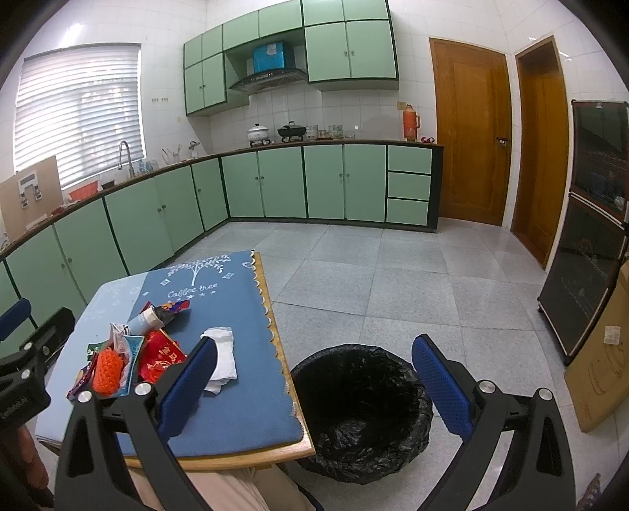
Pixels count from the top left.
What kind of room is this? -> A kitchen
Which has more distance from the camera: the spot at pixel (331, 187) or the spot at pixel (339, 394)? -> the spot at pixel (331, 187)
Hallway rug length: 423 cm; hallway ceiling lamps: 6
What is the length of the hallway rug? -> The hallway rug is 423 cm long.
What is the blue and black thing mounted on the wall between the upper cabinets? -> A range hood
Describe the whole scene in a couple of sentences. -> This is a tiled kitchen with pale green cabinets running along the walls, a window with blinds and brown wooden doors. In the foreground, a table with a blue cover holds a pile of colorful packages and a crumpled white cloth, next to a bin lined with black plastic, and gripper arms with blue pads reach in from the edges.
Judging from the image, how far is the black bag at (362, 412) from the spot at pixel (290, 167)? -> around 201 centimeters
